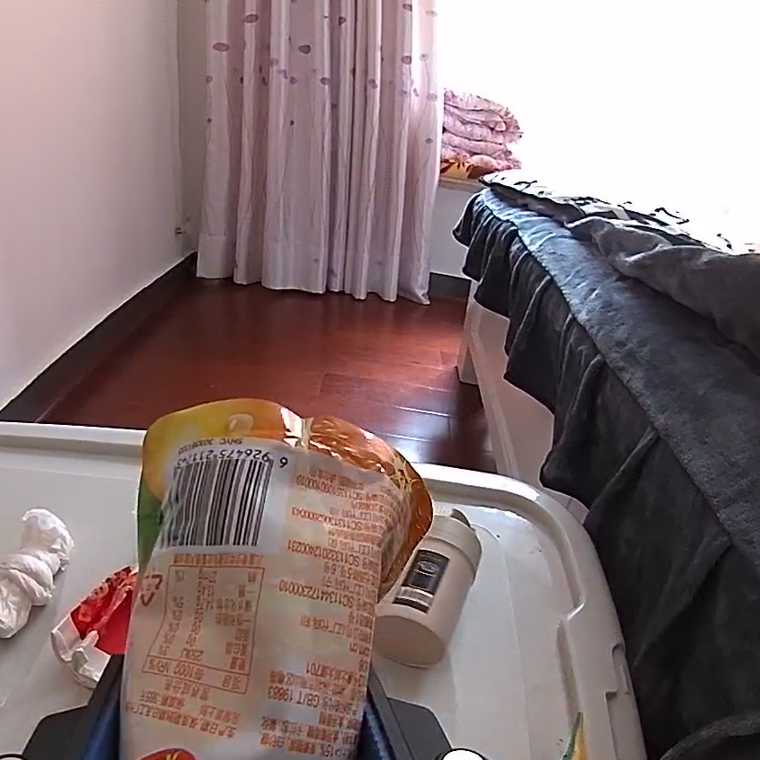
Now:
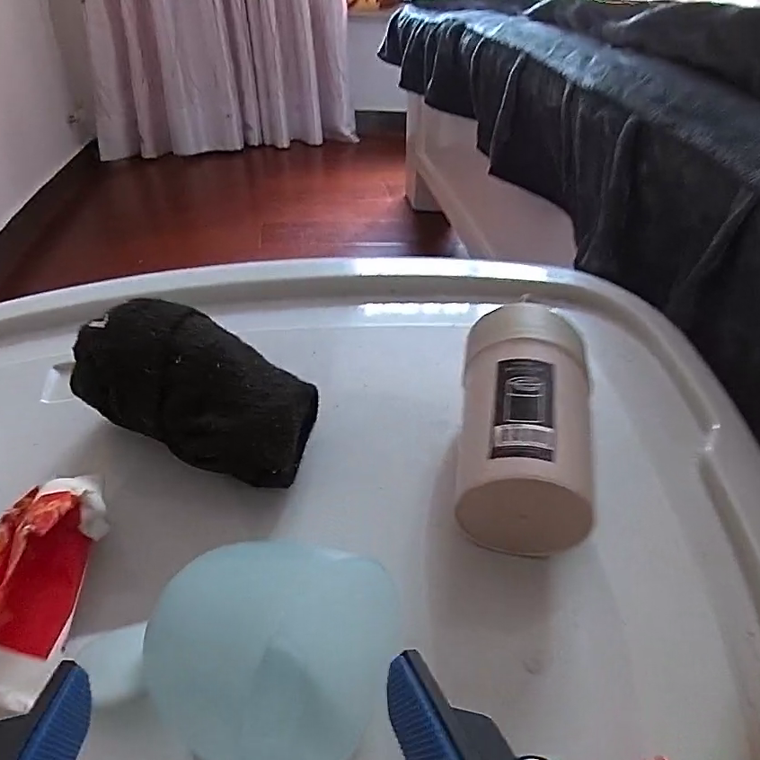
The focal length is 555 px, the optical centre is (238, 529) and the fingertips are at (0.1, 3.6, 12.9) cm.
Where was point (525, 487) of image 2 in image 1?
[407, 624]
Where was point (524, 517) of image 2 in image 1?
[404, 642]
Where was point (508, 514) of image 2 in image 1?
[395, 638]
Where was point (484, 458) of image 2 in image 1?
[389, 602]
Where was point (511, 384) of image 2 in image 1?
[419, 564]
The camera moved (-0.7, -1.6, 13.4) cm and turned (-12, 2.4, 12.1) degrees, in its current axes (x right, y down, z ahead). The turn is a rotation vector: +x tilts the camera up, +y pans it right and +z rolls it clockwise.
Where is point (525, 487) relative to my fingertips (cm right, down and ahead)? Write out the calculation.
Same point in image 1: (407, 624)
Lens distortion: too large to triangulate
Depth by eye: about 13.9 cm
Right of the camera: about 8.0 cm
Down from the camera: about -1.2 cm
Offset = (right, down, depth) - fingertips = (8.0, -1.2, 13.9) - (0.1, 3.6, 12.9) = (7.9, -4.8, 1.0) cm
Between the fingers? no
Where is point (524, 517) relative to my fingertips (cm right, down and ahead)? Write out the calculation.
Same point in image 1: (404, 642)
Lens distortion: too large to triangulate
Depth by eye: about 14.9 cm
Right of the camera: about 8.5 cm
Down from the camera: about -0.3 cm
Offset = (right, down, depth) - fingertips = (8.5, -0.3, 14.9) - (0.1, 3.6, 12.9) = (8.4, -3.9, 2.0) cm
Between the fingers? no
